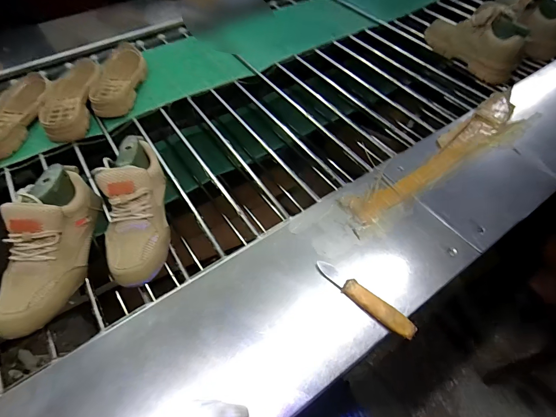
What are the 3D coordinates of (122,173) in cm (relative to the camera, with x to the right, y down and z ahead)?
(-25.3, -5.6, 52.5)

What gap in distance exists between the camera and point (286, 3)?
1.130 m

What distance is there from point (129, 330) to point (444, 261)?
0.484 meters

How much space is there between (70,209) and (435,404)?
1.143 metres

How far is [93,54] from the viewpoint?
930mm

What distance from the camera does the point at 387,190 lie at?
58.1cm

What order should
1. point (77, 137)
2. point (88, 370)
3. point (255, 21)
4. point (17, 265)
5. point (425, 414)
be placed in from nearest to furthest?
point (88, 370) → point (17, 265) → point (77, 137) → point (425, 414) → point (255, 21)

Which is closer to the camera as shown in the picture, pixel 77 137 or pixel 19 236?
pixel 19 236

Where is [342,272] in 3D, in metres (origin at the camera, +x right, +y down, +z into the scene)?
(0.101, 0.099, 0.484)

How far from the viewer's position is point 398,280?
0.478 meters

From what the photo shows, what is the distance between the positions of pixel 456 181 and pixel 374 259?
0.766ft

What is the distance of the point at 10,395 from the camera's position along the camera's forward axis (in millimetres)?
396

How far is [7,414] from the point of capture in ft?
1.263

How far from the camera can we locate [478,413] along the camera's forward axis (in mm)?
964

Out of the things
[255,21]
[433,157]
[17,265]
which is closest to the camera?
[17,265]

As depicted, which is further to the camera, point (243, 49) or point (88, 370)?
point (243, 49)

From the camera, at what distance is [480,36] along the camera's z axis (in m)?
0.787

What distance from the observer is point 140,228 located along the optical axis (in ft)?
1.687

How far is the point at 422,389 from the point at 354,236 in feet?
2.613

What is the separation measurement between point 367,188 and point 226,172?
60.6 cm

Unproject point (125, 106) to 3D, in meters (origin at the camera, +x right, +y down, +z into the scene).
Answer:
(-0.369, -0.247, 0.788)

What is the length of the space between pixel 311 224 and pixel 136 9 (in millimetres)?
1075

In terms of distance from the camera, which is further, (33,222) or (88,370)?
(33,222)
